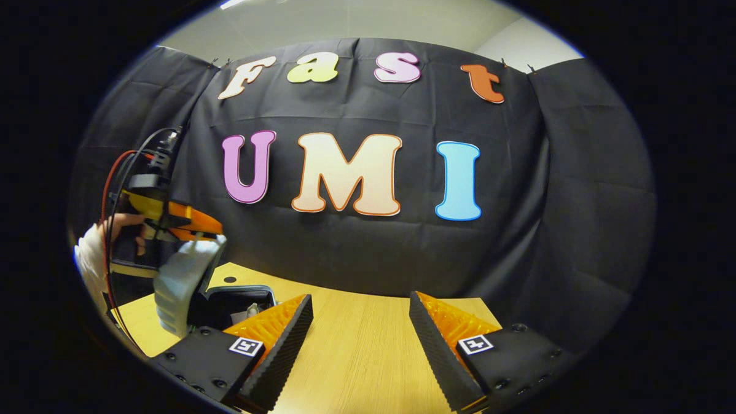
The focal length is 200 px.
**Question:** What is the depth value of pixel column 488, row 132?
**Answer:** Approx. 0.602 metres.

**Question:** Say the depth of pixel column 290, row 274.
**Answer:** Approx. 0.695 metres.

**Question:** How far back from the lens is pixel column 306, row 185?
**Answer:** Approx. 0.647 metres.

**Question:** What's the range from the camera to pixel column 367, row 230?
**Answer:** Approx. 0.634 metres.

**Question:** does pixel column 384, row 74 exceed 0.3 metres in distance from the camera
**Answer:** Yes.

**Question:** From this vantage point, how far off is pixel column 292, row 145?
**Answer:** Approx. 0.664 metres.

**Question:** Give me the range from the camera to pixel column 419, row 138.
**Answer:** Approx. 0.641 metres.

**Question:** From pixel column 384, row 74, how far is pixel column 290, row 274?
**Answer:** Approx. 1.055 metres.

